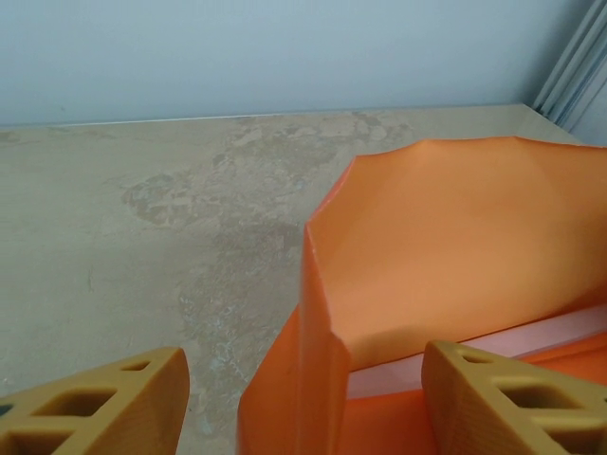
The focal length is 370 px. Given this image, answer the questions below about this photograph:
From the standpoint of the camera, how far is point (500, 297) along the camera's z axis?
4.24 inches

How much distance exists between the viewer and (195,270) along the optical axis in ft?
0.993

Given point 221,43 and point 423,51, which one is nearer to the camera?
point 221,43

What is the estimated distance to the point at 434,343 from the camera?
0.289ft

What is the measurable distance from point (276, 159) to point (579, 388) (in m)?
0.389

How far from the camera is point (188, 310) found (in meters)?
0.275

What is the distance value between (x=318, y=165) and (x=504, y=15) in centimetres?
44.6

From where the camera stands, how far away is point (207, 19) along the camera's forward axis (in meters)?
0.465

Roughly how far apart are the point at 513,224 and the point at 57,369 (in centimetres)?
26.7

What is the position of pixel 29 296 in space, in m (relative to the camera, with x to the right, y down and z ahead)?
(-0.198, 0.052, 0.268)

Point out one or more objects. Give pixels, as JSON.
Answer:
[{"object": "paper", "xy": [446, 238]}]

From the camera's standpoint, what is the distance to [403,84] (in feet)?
2.064

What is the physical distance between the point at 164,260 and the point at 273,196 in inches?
5.07

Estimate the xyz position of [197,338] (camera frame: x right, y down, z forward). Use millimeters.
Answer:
(-72, 80, 261)

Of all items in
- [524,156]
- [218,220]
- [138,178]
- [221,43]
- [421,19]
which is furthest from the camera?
[421,19]

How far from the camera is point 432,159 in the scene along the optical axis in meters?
0.099

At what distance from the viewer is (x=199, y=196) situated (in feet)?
1.212

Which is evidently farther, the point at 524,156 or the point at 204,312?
the point at 204,312
